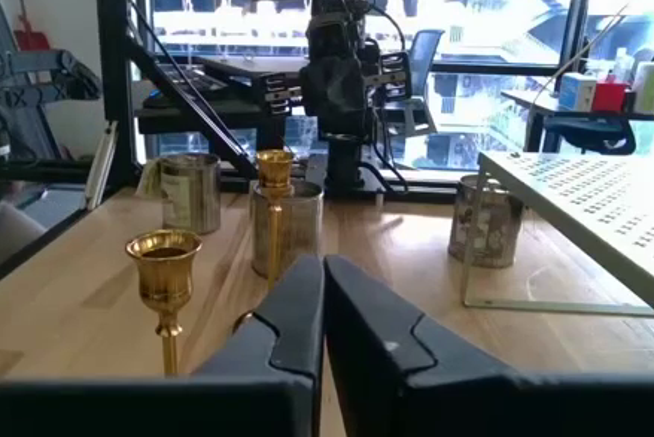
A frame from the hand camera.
fingertips → the gold candle stick holder at column 163, row 249: 13 cm
